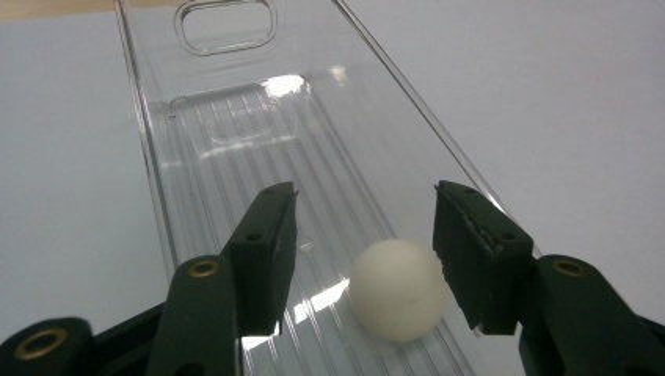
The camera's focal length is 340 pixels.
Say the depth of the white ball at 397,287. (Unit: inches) The white ball at 397,287 is at a depth of 4.4 in.
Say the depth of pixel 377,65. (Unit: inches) Pixel 377,65 is at a depth of 10.1 in.
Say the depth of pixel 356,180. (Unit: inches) Pixel 356,180 is at a depth of 7.8 in.
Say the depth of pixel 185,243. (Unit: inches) Pixel 185,243 is at a depth of 6.6 in.
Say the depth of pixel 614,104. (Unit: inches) Pixel 614,104 is at a depth of 10.4 in.
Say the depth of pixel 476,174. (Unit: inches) Pixel 476,174 is at a depth of 8.3 in.
